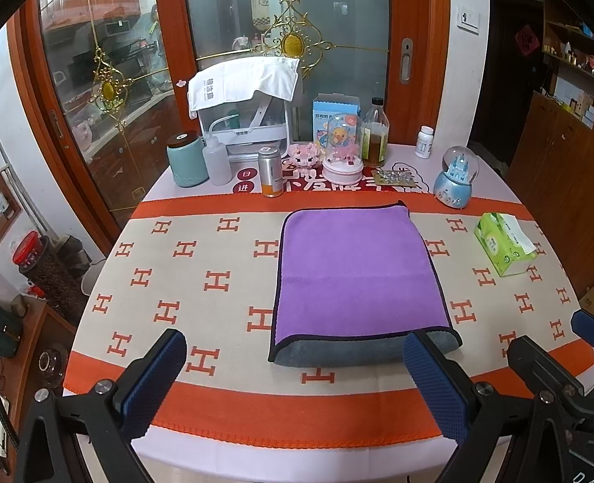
(1) Point to a patterned tablecloth.
Solution: [192, 276]
(2) What is the depth value of the can? Say it as you would aloud.
Solution: Fifty-seven centimetres.
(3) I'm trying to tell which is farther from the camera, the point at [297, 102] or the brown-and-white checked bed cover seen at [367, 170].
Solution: Brown-and-white checked bed cover not visible.
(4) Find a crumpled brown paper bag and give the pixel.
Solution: Not in this picture.
(5) Give the pixel coordinates of a snow globe.
Solution: [455, 176]
